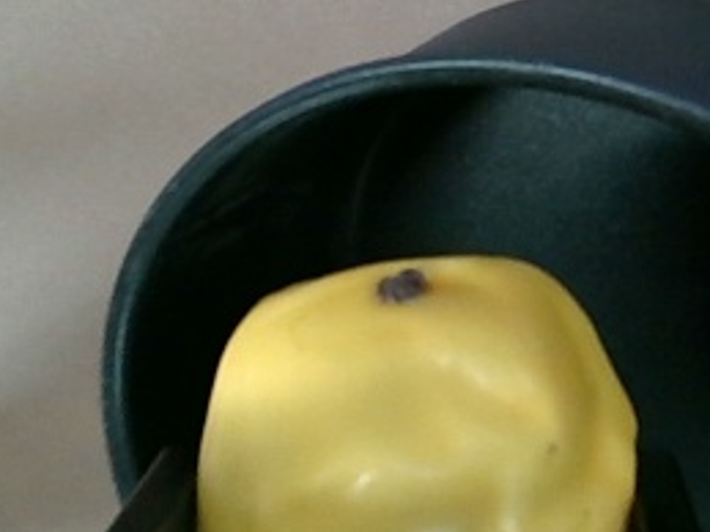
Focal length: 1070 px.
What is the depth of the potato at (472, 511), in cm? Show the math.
Physical size ≈ 5.6 cm
Edge pixels: (198, 511), (631, 511)
Size in the image = 631 − 198 = 433 px
Depth = focal length × physical size / size in the image = 1070 × 5.6 / 433 = 13.8 cm
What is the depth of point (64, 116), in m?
0.30
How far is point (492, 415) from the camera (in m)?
0.13
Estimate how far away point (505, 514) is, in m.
0.13
